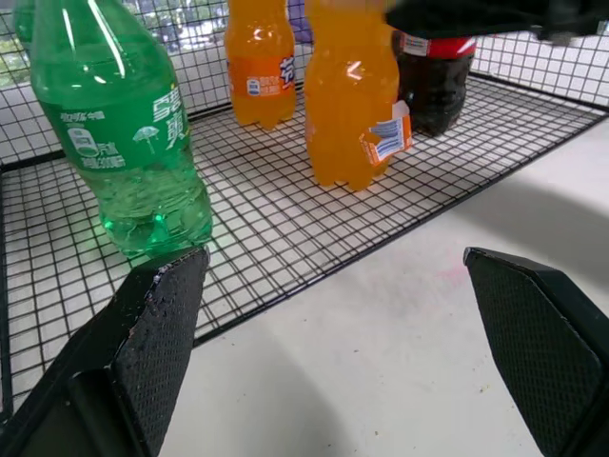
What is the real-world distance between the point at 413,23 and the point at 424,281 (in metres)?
0.135

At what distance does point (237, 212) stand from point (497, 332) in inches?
7.89

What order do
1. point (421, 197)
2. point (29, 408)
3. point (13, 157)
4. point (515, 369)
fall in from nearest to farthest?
point (29, 408) < point (515, 369) < point (421, 197) < point (13, 157)

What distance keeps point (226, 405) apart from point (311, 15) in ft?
0.682

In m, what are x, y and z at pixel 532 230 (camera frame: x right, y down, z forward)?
(0.139, 0.000, 0.227)

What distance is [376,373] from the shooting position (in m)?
0.160

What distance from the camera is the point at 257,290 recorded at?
20.3 cm

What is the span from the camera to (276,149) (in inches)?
12.96

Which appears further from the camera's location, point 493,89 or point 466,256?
point 493,89

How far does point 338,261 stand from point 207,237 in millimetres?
85

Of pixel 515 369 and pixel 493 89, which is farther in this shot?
pixel 493 89

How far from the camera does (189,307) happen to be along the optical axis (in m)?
0.089

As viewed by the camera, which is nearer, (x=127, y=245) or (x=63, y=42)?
(x=63, y=42)

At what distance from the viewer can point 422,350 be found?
6.61 inches

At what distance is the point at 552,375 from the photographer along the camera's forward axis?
0.067 m

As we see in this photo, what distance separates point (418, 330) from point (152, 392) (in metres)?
0.137

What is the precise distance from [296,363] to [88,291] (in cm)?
12.8

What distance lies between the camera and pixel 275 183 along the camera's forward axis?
0.287 metres

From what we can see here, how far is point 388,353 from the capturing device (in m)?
0.168

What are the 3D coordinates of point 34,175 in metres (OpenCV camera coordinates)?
(-0.233, -0.047, 0.318)

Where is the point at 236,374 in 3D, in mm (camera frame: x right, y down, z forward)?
(-30, 63, 163)

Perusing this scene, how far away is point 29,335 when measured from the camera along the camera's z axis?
185 mm

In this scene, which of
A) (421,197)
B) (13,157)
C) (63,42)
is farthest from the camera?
(13,157)
